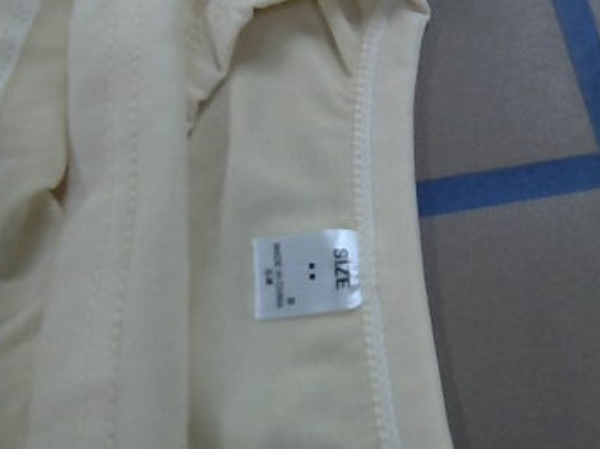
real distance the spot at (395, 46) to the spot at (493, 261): 6.7 cm
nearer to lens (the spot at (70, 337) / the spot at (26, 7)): the spot at (70, 337)
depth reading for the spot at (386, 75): 21.1 cm
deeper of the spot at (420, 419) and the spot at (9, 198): the spot at (9, 198)
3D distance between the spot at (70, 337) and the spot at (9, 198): 4.2 cm
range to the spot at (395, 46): 21.5 cm
